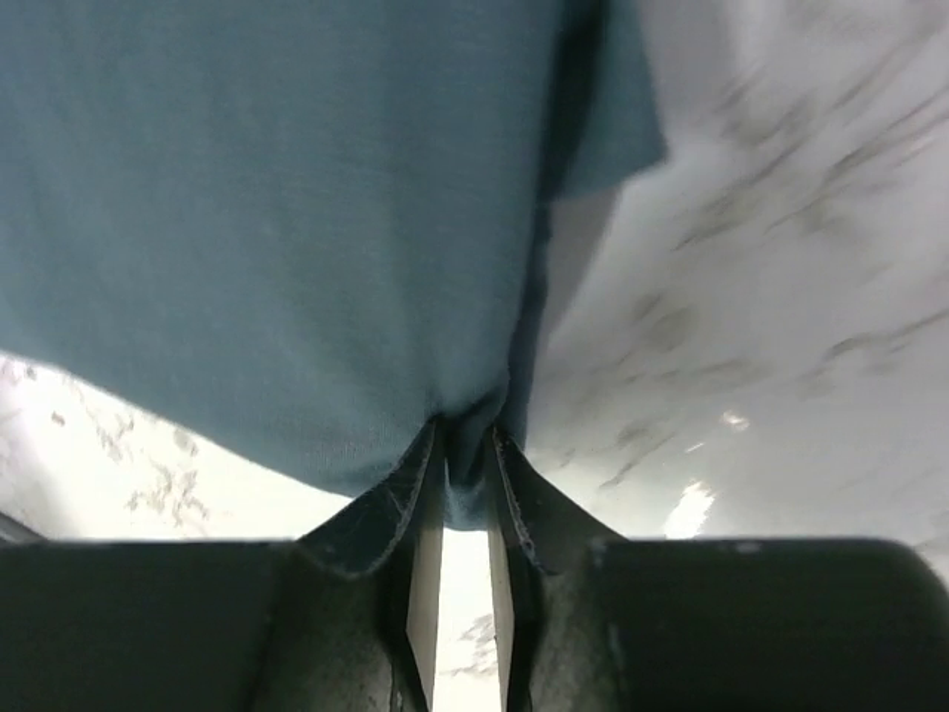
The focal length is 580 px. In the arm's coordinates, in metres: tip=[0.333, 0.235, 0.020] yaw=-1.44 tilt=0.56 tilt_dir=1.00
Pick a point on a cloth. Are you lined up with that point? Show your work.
Cloth: at (275, 230)
Spot straight below the gripper: (466, 435)
Error right in the picture ≈ -0.058 m
Error up in the picture ≈ 0.046 m
Picture right, in the arm's axes = (cos(yaw), sin(yaw)) = (cos(-1.44), sin(-1.44)) = (0.130, -0.991)
Picture up, in the arm's axes = (-sin(yaw), cos(yaw)) = (0.991, 0.130)
Move = error right × picture right + error up × picture up = -0.058 × (0.130, -0.991) + 0.046 × (0.991, 0.130) = (0.038, 0.063) m
Goal = tip + move = (0.333, 0.235) + (0.038, 0.063) = (0.371, 0.298) m
Distance to move = √(0.038² + 0.063²) = 0.074 m
Lined up (within 0.02 m)? 0.074 ≥ 0.02, so no
